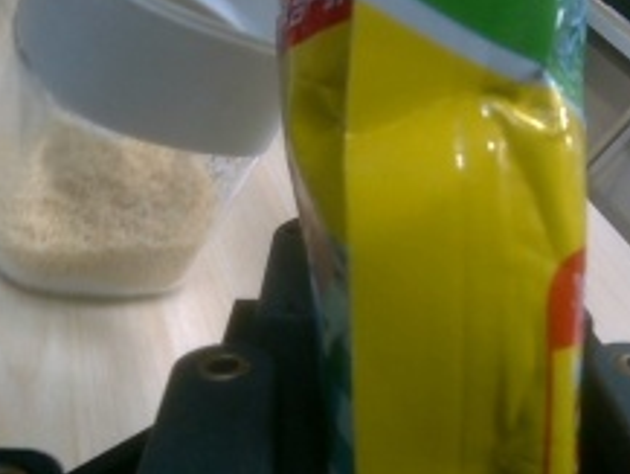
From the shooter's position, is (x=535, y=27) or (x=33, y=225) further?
(x=33, y=225)

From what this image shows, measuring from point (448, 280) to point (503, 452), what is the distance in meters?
0.019

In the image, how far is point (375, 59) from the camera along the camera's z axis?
2.30 inches

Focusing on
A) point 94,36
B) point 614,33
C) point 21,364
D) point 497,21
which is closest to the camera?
point 497,21

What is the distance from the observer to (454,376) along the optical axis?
61mm

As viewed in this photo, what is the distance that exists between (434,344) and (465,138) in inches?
0.78

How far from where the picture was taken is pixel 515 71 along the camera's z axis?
58 millimetres

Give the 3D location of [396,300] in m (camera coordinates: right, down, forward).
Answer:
(0.008, 0.006, 0.060)

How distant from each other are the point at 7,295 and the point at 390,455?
0.167 m

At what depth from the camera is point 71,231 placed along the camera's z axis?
7.61 inches

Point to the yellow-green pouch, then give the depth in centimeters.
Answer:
[454,207], 5.8 centimeters

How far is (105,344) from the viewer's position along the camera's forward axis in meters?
0.200

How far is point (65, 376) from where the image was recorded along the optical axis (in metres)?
0.186

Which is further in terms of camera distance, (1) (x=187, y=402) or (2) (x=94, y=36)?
(2) (x=94, y=36)

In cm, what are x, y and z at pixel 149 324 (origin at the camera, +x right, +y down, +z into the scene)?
(-5.6, 2.9, 21.6)

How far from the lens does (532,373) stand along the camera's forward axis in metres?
0.061

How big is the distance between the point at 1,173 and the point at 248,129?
0.082 m

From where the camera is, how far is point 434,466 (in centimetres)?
6.3
